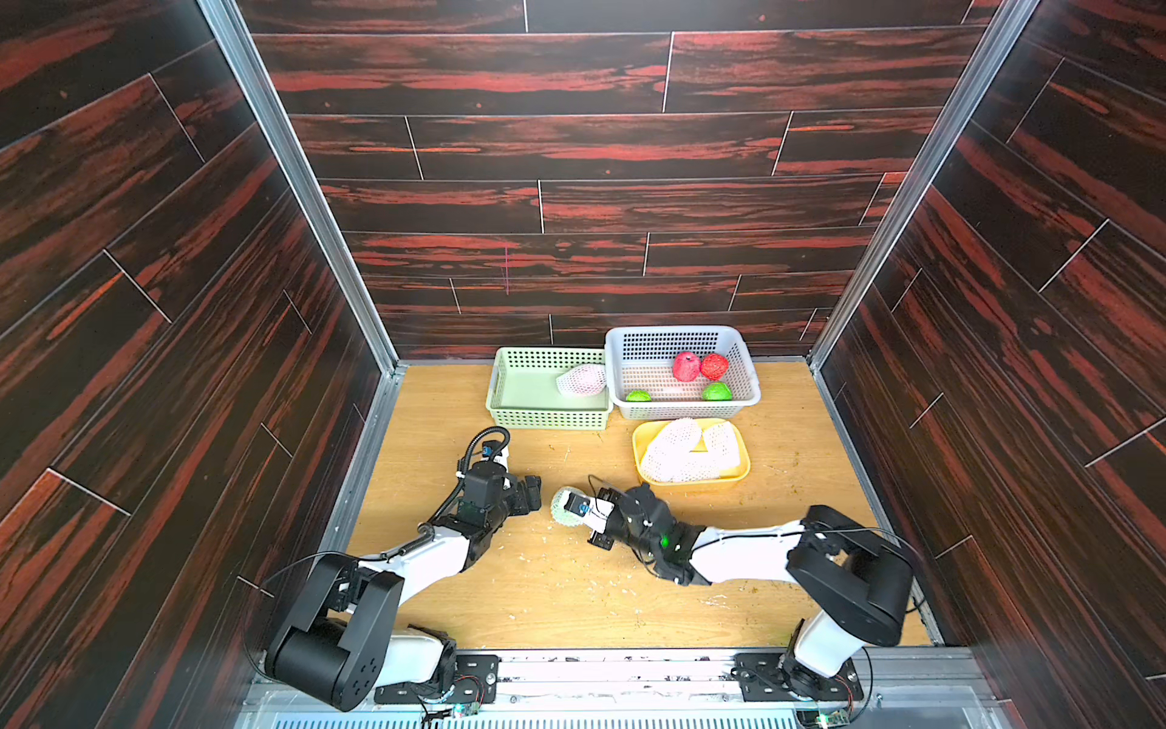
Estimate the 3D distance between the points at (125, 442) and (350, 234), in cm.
59.4
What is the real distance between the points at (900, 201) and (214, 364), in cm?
126.3
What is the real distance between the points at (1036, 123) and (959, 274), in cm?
22.6
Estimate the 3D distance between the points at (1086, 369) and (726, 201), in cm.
60.8
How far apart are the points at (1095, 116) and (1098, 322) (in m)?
0.267
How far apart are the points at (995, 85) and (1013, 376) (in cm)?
48.4
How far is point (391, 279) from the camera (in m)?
1.044
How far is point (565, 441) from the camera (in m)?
1.069
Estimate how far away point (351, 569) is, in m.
0.481
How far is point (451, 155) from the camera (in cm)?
83.4
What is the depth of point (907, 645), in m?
0.801
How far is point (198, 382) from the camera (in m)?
0.643
